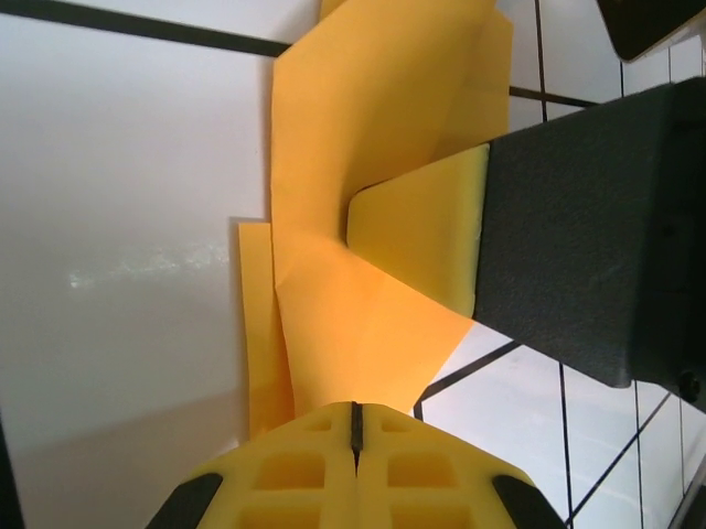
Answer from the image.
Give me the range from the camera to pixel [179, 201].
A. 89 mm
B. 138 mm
A.
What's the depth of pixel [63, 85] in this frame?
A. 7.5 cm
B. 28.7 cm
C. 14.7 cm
A.
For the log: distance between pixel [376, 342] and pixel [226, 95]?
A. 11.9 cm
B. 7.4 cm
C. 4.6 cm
B.
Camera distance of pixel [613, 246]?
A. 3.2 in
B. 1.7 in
A.
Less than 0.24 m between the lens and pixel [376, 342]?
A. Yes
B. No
A.
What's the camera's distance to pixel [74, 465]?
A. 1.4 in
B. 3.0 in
B.
